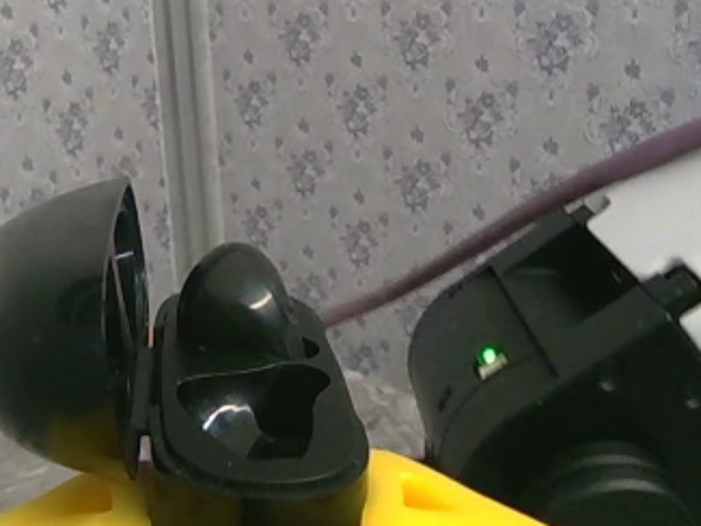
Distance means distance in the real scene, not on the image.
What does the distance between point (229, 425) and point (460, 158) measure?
678 millimetres

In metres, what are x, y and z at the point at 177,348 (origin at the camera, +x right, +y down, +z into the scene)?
(-0.018, 0.009, 0.090)

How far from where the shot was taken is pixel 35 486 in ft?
2.058

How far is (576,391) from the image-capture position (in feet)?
0.589

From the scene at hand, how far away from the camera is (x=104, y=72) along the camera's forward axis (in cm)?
76.0

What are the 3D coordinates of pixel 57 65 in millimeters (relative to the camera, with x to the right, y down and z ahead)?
(-256, -173, 706)

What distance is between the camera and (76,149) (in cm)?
74.5

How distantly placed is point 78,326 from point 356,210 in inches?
29.39

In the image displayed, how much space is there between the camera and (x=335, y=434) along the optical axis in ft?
0.262

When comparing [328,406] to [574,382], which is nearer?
[328,406]

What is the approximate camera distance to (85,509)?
2.94 inches

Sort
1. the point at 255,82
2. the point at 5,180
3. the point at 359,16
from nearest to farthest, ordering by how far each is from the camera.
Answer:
the point at 5,180
the point at 359,16
the point at 255,82

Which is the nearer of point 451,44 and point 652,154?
point 652,154

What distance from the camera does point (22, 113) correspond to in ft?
2.240

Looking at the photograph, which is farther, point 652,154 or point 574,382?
point 652,154

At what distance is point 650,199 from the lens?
211 mm

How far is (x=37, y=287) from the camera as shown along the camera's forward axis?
0.070 metres

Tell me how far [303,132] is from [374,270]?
0.149 m

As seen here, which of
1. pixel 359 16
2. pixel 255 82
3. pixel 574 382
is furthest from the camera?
pixel 255 82

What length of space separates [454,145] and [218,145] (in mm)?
255

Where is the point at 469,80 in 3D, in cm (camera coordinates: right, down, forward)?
(9.8, -15.3, 71.8)

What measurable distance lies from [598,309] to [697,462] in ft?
0.119

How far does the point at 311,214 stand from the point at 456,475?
66.3 cm
